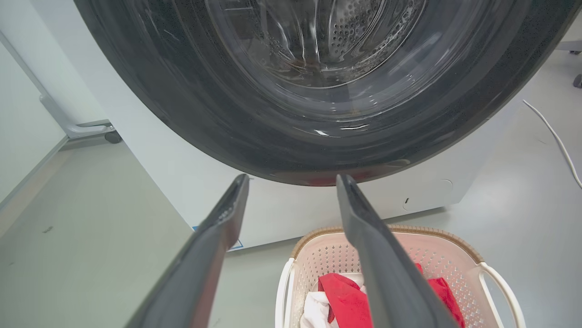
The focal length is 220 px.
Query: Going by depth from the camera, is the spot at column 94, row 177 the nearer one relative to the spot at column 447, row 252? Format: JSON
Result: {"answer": false}
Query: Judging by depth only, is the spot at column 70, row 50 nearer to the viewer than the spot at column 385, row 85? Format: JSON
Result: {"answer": true}
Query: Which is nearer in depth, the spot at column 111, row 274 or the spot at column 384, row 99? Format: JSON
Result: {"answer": "spot at column 384, row 99"}
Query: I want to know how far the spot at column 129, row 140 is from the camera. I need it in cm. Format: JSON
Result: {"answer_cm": 28.7}
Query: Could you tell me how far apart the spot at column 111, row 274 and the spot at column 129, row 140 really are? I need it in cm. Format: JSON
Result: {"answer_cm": 41.6}
